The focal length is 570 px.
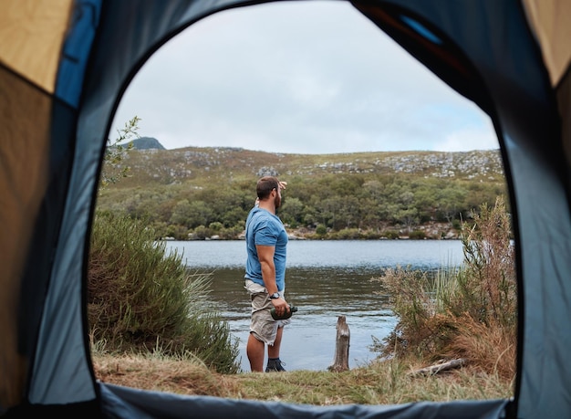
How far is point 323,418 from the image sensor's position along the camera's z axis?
7.65 feet

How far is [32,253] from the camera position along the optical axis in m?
2.23

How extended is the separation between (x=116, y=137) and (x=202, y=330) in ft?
7.39

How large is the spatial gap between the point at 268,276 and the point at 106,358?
1264 millimetres

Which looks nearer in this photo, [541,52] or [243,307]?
[541,52]

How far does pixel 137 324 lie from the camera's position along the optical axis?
5.05 metres

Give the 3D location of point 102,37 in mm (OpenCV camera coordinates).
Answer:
(-751, -704, 2361)

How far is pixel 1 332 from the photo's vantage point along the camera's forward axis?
2.12 meters

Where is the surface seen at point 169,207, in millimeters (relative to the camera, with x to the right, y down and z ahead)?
(-7651, -120, 37812)

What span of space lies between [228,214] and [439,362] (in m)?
33.9

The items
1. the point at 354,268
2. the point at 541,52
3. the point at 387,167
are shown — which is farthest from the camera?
the point at 387,167

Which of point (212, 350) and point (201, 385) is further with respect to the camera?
point (212, 350)

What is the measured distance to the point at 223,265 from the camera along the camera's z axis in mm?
32594

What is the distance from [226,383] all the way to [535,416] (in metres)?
2.04

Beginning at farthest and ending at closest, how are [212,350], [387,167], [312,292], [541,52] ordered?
[387,167]
[312,292]
[212,350]
[541,52]

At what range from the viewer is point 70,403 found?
7.70 feet

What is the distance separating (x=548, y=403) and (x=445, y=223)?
4565 cm

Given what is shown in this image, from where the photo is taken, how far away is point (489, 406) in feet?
7.49

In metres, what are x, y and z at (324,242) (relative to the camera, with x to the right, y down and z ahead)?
(3.53, 2.99, 52.41)

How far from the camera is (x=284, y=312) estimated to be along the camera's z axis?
433 centimetres

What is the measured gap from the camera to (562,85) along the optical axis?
1982 mm

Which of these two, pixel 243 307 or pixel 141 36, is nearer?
pixel 141 36

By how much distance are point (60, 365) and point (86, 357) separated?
0.34 ft
